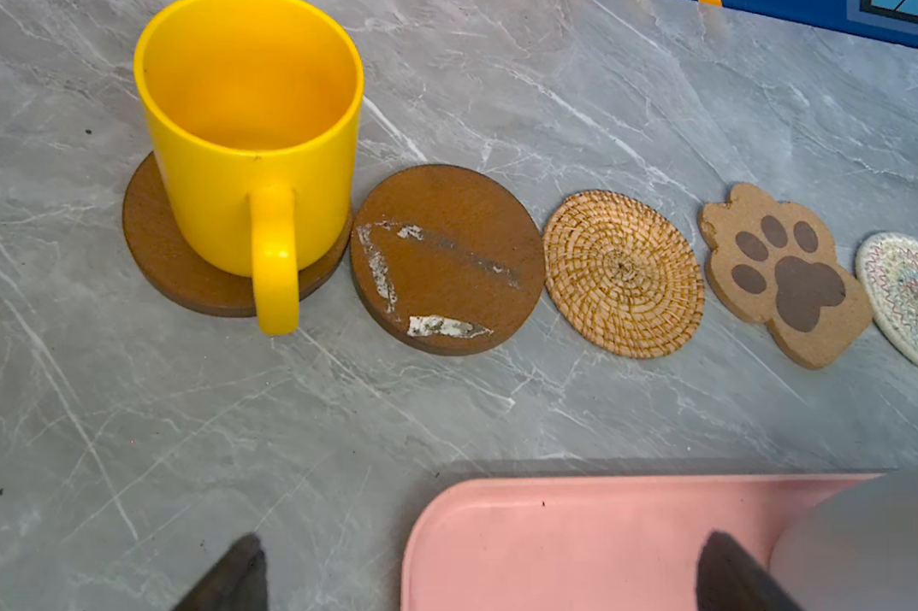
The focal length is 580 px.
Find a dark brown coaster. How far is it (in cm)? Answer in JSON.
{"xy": [446, 238], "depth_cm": 31.9}
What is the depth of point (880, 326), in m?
0.39
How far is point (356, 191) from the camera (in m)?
0.33
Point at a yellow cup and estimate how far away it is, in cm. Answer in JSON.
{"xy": [245, 61], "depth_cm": 25.4}
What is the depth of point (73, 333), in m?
0.26
